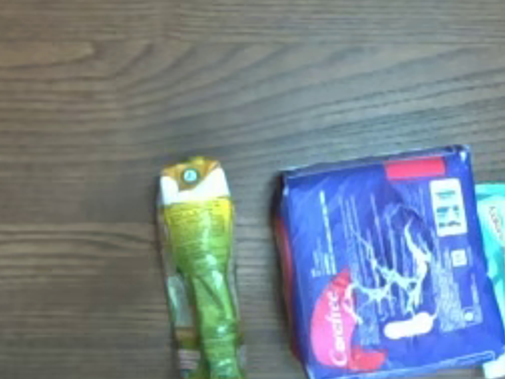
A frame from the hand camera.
Would swinging the camera left bring the purple packet located at (385, 283) closer to the middle of the image?
(A) yes
(B) no
B

If a marble started at the purple packet located at (385, 283) and rolled straight toward the right edge of the photo, would it cross the photo's centre line?
(A) yes
(B) no
B

